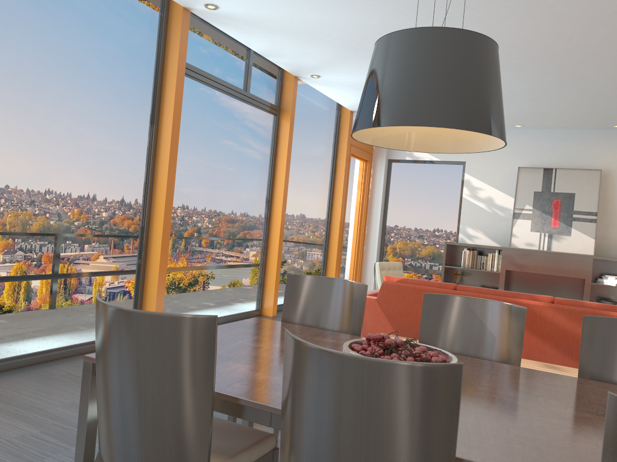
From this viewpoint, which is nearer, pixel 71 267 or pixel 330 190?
pixel 71 267

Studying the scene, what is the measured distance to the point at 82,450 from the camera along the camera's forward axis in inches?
74.7

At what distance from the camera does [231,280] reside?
6380 mm

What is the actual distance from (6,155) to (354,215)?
6503 mm

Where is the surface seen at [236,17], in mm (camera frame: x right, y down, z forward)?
(-684, -1991, 5077)

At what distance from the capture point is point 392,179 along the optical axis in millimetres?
9896

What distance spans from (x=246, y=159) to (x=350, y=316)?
394cm

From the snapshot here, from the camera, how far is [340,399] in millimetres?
1240

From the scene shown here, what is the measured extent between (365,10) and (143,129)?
2249mm

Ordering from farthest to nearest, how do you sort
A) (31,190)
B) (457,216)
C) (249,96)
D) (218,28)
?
(457,216)
(249,96)
(218,28)
(31,190)

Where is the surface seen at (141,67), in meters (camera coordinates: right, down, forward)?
(-1.50, -1.43, 4.81)

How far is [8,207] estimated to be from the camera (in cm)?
379

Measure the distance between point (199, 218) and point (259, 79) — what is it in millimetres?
1982

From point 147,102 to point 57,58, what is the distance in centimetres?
97

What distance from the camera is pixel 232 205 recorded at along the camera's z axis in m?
6.26

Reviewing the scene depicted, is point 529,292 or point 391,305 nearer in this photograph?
point 391,305

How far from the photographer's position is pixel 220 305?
6.21 meters

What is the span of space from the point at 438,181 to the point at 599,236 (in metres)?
2.68

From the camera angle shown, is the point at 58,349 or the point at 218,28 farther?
the point at 218,28

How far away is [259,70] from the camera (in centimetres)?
654

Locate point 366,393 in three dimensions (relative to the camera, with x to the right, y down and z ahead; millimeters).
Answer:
(132, 379, 1211)

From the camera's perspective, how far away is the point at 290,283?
9.74ft

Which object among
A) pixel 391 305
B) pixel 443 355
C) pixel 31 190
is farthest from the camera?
pixel 391 305
